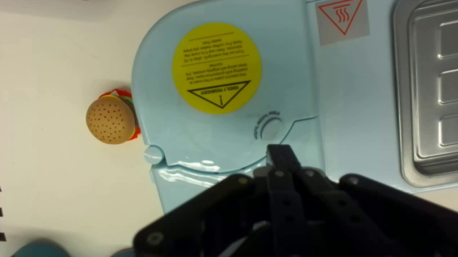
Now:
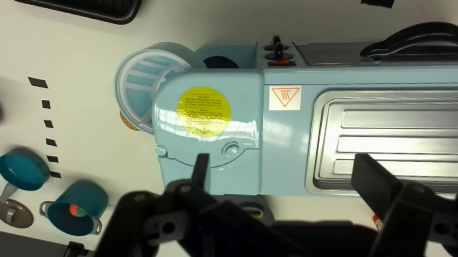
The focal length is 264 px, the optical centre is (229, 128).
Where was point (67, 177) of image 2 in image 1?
[14, 238]
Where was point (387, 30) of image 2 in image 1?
out of view
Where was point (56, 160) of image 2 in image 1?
[0, 213]
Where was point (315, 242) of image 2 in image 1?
on the gripper
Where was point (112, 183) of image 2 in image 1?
[80, 238]
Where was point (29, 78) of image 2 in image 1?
out of view
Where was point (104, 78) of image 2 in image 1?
[67, 81]
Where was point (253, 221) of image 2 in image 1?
on the gripper
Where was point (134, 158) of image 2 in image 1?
[110, 195]
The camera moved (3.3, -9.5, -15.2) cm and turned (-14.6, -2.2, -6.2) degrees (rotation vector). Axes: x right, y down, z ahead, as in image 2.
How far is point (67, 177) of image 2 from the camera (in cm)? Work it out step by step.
In image 1: (14, 238)
Lens distortion: small
With the camera's turn undone = (14, 238) rotated by (14.6, 2.2, 6.2) degrees = (36, 143)
Shift in y = 143 - 177 = -34 px
Pixels from centre = 143 - 128 = 15 px
Depth = (focal length * move down - pixels from centre * move ahead) / shift = (264 * (-9.5) - 15 * (-15.2)) / (-34) = (-2508 - (-228)) / (-34) = -2280 / (-34) = 67.1 cm
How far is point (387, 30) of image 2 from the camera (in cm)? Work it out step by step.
In image 1: out of view, so can't triangulate
Depth ~ 44.0 cm
